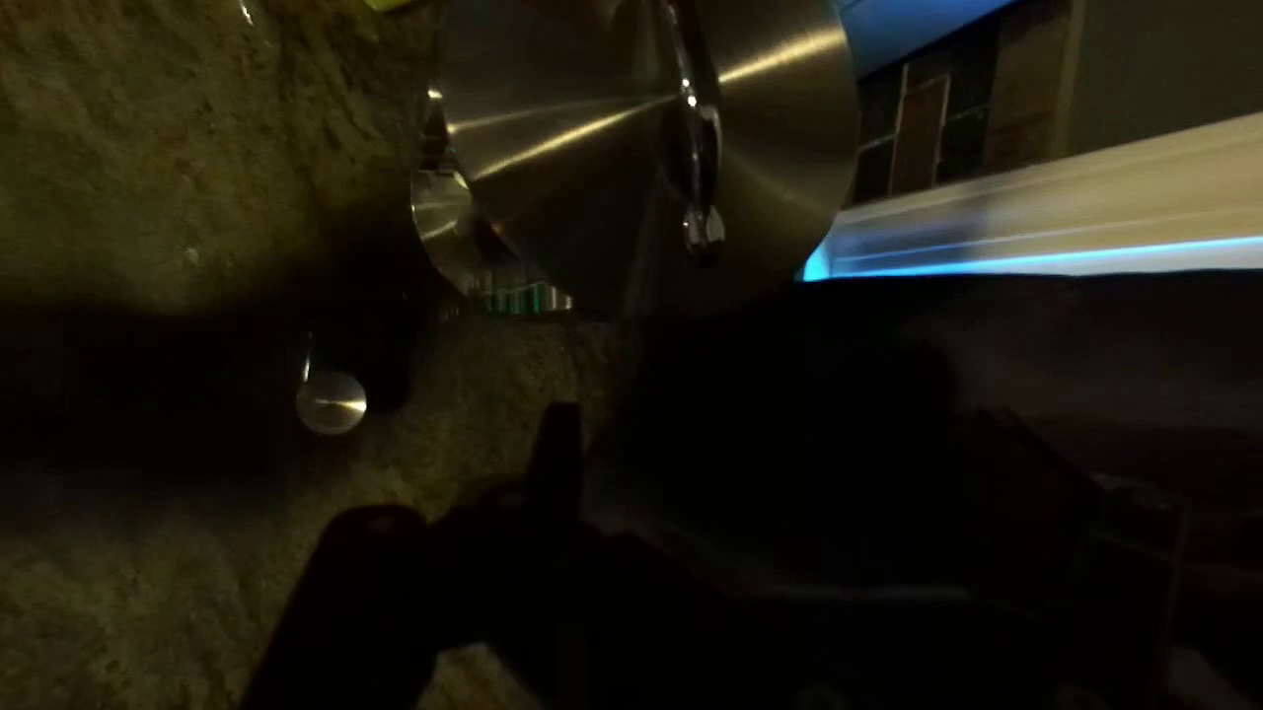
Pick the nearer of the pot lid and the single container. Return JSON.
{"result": "pot lid"}
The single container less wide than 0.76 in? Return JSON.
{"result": false}
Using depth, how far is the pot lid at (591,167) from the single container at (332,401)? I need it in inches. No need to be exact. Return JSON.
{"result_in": 12}
